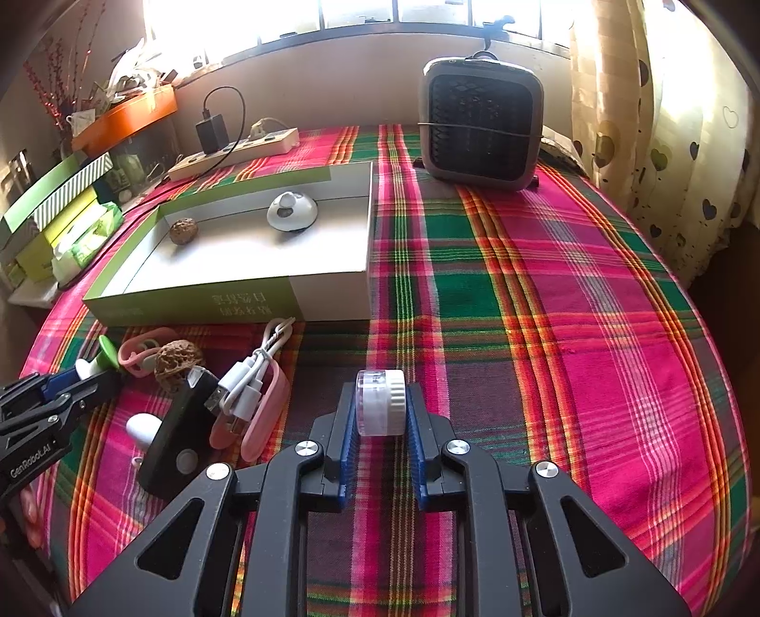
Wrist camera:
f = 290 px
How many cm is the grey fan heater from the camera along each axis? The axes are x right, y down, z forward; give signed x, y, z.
9.1, -17.1, 20.8
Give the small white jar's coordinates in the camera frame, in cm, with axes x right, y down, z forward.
0.1, 3.1, 10.4
